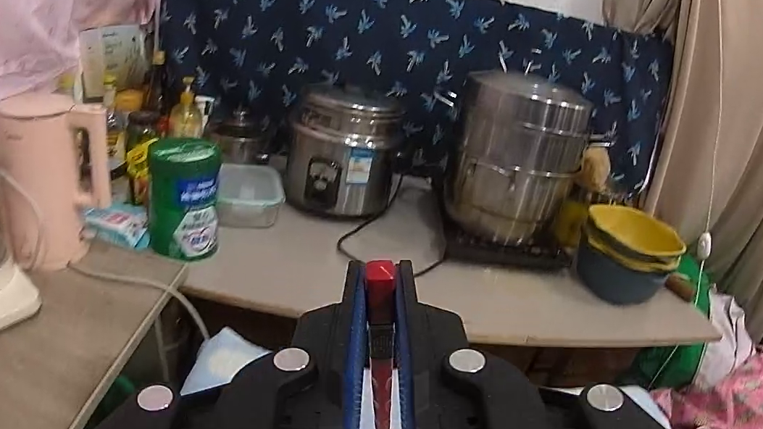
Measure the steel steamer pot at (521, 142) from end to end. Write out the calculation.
Real size ~ 33.3 cm
Edge pixels: (500, 243), (533, 77)
Apparent size = sqrt((533 - 500)**2 + (243 - 77)**2) = 169 px
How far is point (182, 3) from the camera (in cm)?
108.4
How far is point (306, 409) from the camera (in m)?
0.070
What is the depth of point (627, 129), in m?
1.065
